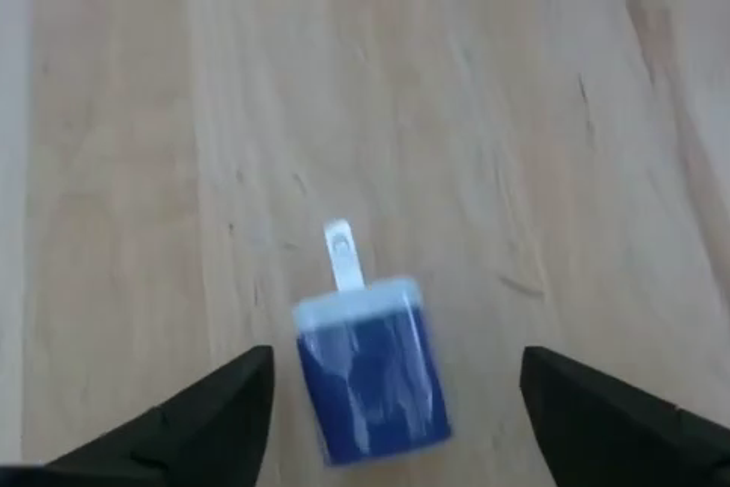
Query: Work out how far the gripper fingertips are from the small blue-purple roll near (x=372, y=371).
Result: 10mm
